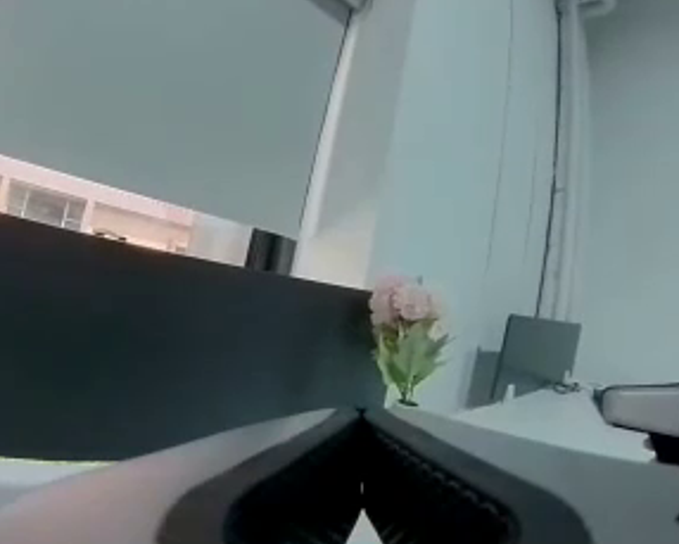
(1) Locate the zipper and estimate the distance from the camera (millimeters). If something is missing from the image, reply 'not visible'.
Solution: not visible
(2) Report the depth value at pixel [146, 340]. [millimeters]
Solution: Around 341 mm.
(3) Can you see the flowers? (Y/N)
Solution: Y.
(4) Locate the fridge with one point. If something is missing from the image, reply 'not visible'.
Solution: not visible
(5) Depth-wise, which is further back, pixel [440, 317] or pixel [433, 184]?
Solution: Pixel [433, 184].
